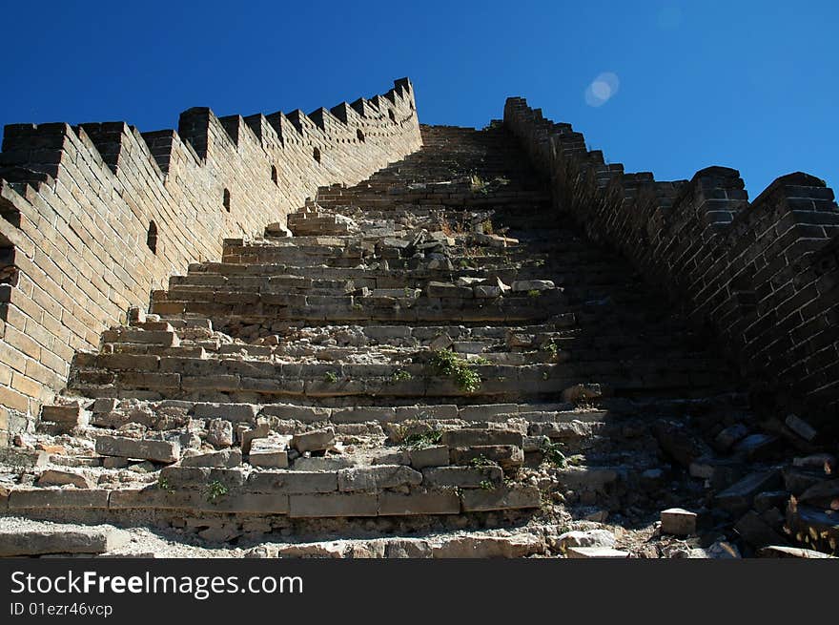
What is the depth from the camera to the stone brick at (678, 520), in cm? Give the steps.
Opposite edges: (659, 522), (697, 522)
True size parallel to the image plane ≈ 23.6 cm
Apparent size = 697 - 659 = 38 px
Focal length ≈ 700 px
Distance from the camera = focal length × true size / apparent size = 700 × 23.6 / 38 = 434.7 cm
